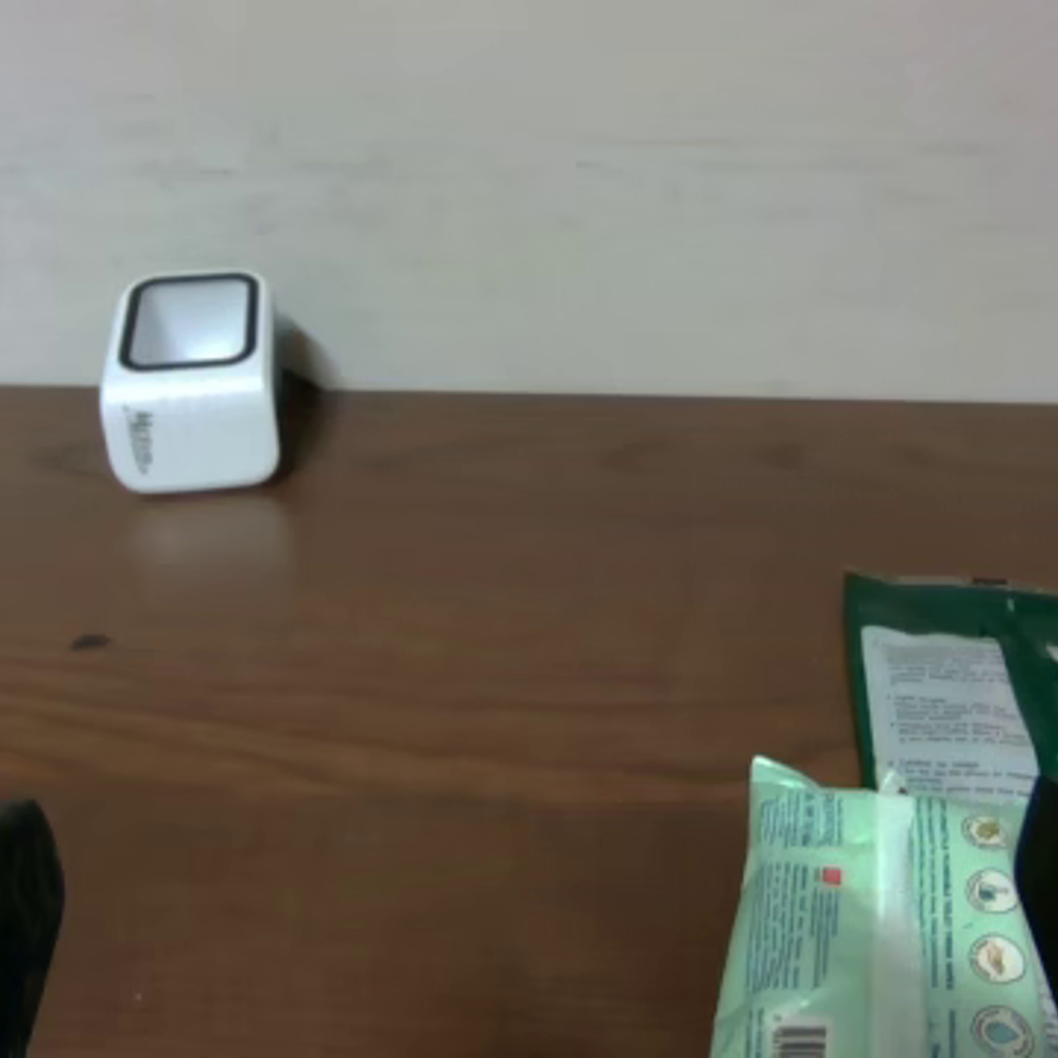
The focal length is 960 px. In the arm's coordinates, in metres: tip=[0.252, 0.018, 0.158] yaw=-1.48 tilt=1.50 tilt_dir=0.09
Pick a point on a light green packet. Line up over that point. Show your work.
Light green packet: at (886, 959)
Going straight down, the gripper lands: below the image
Offset right in the image ≈ 0.089 m
Offset up in the image ≈ 0.091 m
Image right, in the arm's axes = (cos(yaw), sin(yaw)) = (cos(-1.48), sin(-1.48)) = (0.091, -0.996)
Image up, in the arm's axes = (-sin(yaw), cos(yaw)) = (0.996, 0.091)
Move = offset right × image right + offset up × image up = 0.089 × (0.091, -0.996) + 0.091 × (0.996, 0.091) = (0.099, -0.080) m
Goal = tip + move = (0.252, 0.018) + (0.099, -0.080) = (0.351, -0.062) m
Length of the move = √(0.099² + (-0.080)²) = 0.127 m
Lined up to begin with (within 0.02 m)? 0.127 ≥ 0.02, so no
